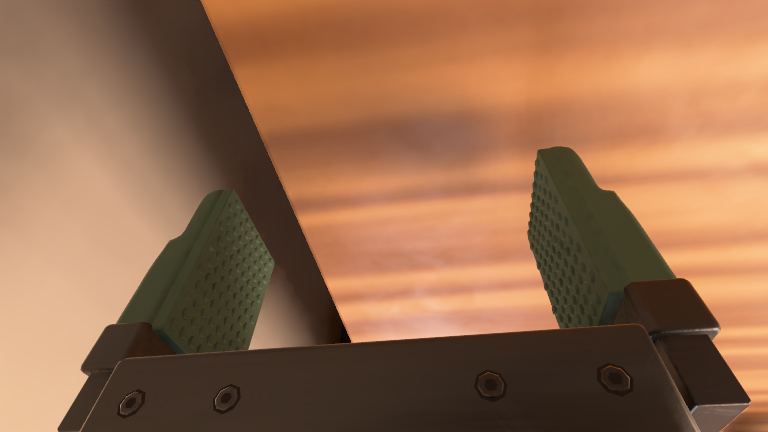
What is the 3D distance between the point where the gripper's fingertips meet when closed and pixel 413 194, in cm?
2.4

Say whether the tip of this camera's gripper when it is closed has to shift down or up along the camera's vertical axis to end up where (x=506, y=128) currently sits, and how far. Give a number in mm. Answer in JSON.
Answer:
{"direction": "up", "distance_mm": 29}

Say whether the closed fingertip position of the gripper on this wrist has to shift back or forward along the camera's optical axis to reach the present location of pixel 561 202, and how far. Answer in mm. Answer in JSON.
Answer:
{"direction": "back", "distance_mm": 35}

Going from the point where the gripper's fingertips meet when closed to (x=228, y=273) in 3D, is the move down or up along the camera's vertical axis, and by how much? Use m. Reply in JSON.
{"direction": "down", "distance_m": 0.018}

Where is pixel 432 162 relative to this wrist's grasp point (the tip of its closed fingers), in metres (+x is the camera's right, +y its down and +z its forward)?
(0.017, -0.019, 0.009)

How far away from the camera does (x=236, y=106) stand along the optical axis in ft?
1.393

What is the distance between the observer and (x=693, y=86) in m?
0.119

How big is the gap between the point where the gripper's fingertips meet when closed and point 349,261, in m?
0.055

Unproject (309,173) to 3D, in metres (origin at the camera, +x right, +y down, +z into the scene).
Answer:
(-0.028, -0.016, 0.145)

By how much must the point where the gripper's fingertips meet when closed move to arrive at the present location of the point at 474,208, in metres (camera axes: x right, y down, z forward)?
(0.036, -0.002, 0.024)

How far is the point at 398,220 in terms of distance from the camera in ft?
0.527

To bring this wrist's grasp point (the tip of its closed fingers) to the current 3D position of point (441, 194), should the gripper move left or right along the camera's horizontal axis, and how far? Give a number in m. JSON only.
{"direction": "right", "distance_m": 0.021}

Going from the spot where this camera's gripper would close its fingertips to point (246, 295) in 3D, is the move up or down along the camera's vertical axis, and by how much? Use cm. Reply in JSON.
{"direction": "down", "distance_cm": 2.7}

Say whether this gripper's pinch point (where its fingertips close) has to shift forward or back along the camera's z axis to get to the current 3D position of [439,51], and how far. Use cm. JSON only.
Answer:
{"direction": "back", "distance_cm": 1.7}

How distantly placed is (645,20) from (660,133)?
0.041 metres

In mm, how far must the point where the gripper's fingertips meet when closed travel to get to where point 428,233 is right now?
40

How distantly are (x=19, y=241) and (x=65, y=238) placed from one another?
2.4 cm

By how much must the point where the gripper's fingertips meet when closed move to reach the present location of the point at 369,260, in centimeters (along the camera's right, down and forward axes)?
(-0.8, 2.2, 4.7)

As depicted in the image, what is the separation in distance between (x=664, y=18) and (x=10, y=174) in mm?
276

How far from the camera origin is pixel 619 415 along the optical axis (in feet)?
0.172
